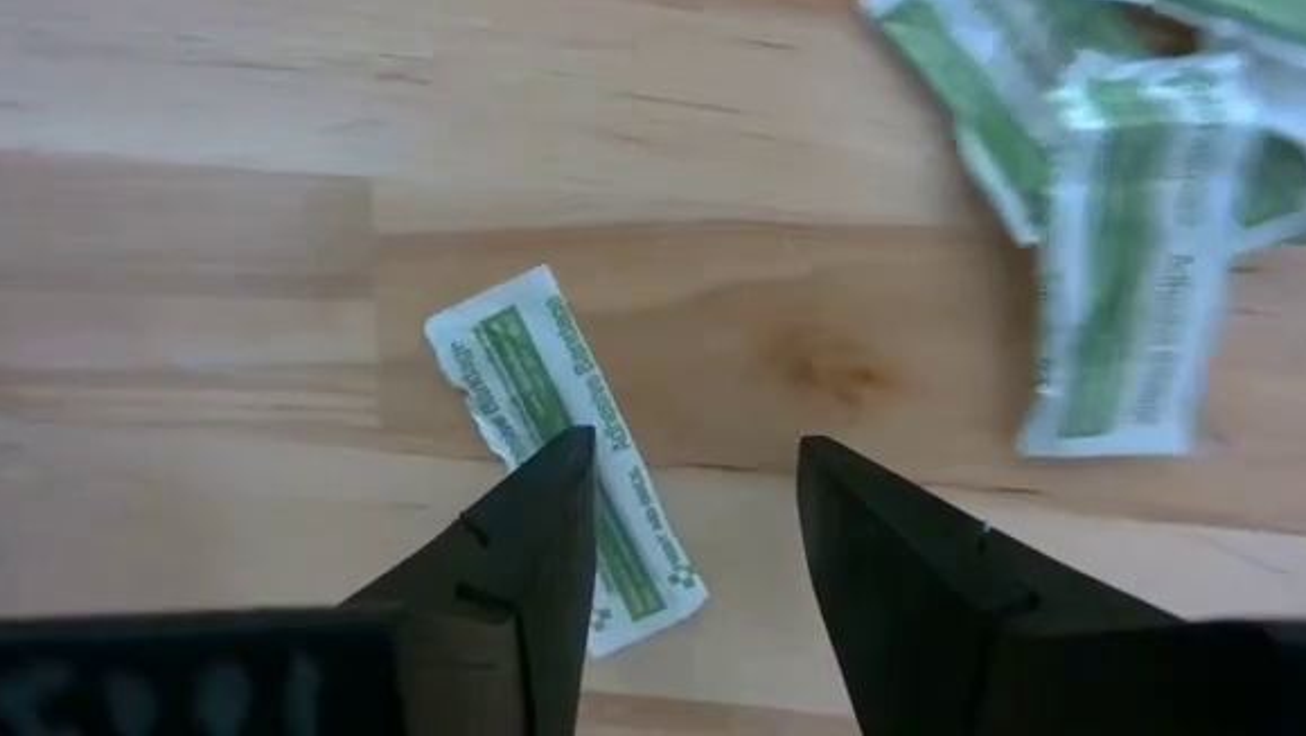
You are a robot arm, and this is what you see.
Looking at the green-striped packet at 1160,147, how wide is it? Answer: It's about 2.5 centimetres across.
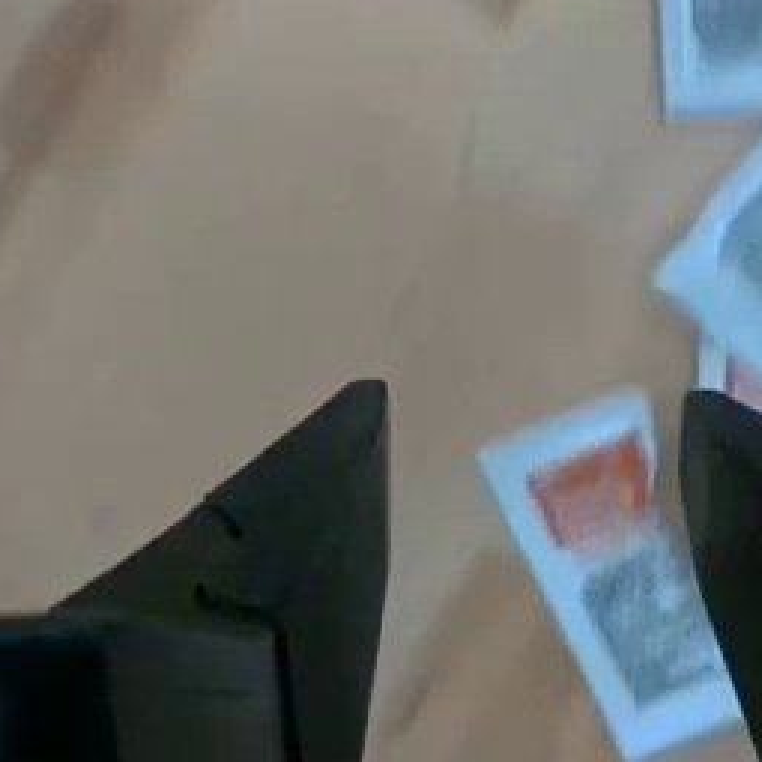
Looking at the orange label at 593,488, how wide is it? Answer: It's about 2.0 centimetres across.
